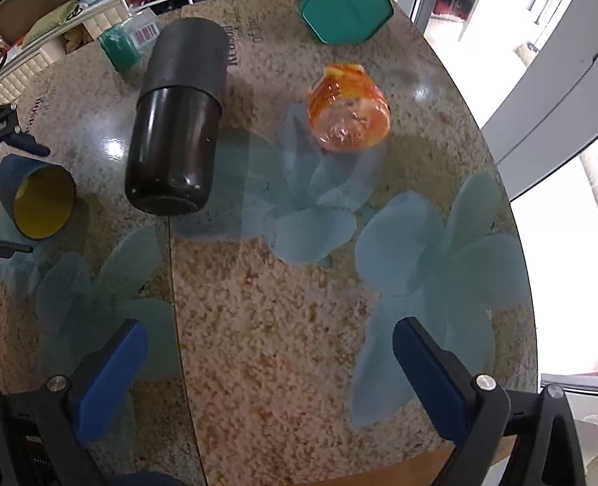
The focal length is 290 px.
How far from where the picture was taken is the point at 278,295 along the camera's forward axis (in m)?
0.217

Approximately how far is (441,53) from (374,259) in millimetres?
1632

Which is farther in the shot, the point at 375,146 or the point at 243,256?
the point at 375,146

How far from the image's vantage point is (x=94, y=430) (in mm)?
56

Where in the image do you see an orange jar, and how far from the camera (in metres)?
(348,113), 0.198 metres

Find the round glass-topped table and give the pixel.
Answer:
[270, 318]

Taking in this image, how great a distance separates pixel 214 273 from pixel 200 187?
69 millimetres

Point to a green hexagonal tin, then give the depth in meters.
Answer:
(341, 4), 0.226 meters

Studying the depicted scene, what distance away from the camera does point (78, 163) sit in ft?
0.802

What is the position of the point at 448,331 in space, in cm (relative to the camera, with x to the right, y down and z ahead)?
(12.5, 7.3, 21.2)

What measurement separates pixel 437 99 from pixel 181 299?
0.323m

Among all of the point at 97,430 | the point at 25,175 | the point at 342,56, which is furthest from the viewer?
the point at 342,56

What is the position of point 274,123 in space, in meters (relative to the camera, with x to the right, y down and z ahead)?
(-0.022, -0.110, 0.254)

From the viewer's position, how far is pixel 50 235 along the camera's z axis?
211 mm

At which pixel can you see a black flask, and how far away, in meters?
[174, 118], 0.180 meters

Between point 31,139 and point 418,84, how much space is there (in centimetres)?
41.5

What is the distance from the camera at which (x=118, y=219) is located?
0.753 feet

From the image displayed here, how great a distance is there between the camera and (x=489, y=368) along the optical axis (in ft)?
0.667

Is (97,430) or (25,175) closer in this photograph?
(97,430)

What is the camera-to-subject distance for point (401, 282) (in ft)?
0.725

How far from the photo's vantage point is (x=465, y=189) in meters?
0.243
